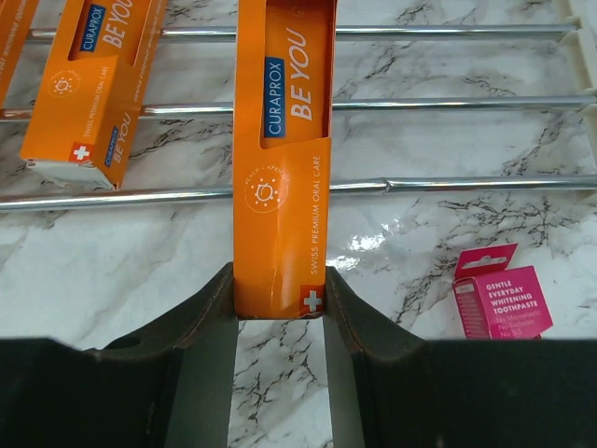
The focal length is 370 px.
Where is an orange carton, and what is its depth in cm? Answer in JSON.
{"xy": [284, 46], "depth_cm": 14.1}
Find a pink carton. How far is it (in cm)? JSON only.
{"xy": [500, 301], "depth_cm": 20.0}
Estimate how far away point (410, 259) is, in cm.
23.7
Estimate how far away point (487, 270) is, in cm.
22.8
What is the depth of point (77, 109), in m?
0.178
